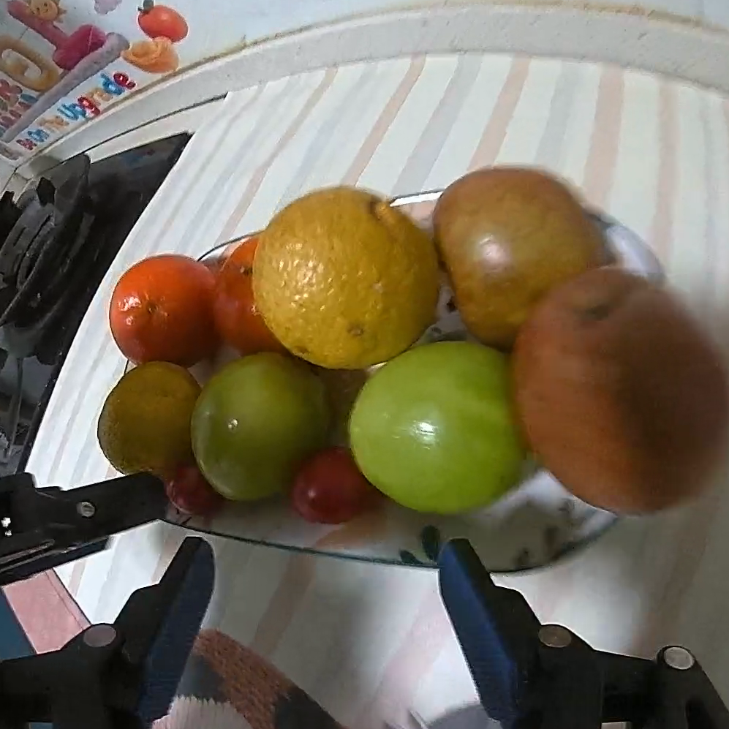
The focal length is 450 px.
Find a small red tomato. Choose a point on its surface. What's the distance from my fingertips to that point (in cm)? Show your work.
Where the fingertips would meet: pixel (328, 555), depth: about 12.9 cm
Small red tomato: pixel (329, 493), depth: about 15.7 cm
Ahead = object depth - fingertip depth = 15.7 - 12.9 = 2.8 cm
Right of the fingertips: about 0.1 cm
Down from the fingertips: about -1.5 cm
Straight-line distance = sqrt(ahead^2 + right^2 + down^2) = sqrt(2.8^2 + 0.1^2 + (-1.5)^2) = 3.2 cm
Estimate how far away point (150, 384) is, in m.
0.193
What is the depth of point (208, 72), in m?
0.335
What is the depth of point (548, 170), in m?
0.182
